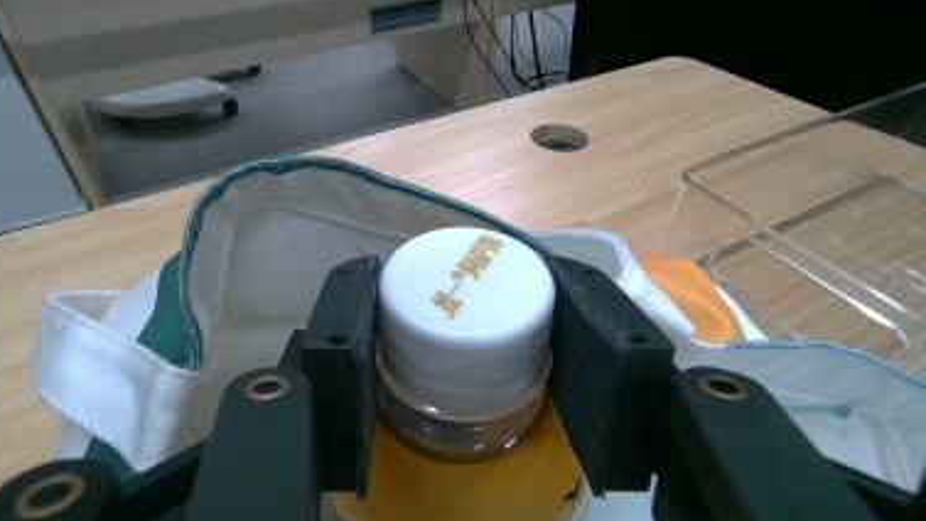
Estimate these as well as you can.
Camera-to-white screw cap range? Say it as you would aloud.

eight centimetres

With the gripper opened to 4 centimetres, will the white screw cap fit between the fingers? Write 1 for yes and 0 for no.

1

I'd like to know the distance between the white screw cap located at <465, 278> and the white strap located at <89, 360>. Say it as you would aloud.

eleven centimetres

How far from the white cloth bag located at <143, 350> is the bottle located at <480, 492>? Say it as you would aloud.

nine centimetres

Which sits closer to the camera, the bottle or the white strap located at <89, 360>, in this frame?

the bottle

